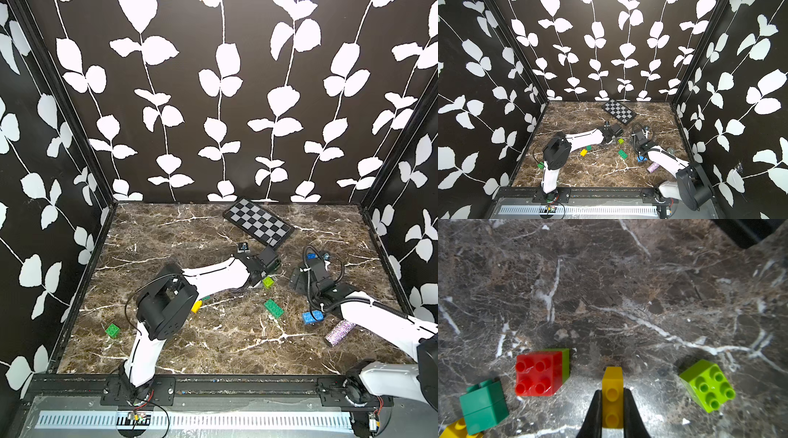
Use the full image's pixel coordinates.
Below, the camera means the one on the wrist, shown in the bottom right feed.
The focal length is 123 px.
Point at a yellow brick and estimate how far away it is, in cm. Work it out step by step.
Location: (612, 382)
Edge pixels: (602, 398), (623, 397)
Apparent size = √((623 − 602)² + (398 − 397)²) = 21 px
True size ≈ 1.4 cm
Distance from the camera = focal length × true size ÷ apparent size = 123 × 1.4 ÷ 21 = 8.2 cm
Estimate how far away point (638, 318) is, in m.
0.139
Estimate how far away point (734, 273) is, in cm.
13.8
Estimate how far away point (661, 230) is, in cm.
14.3
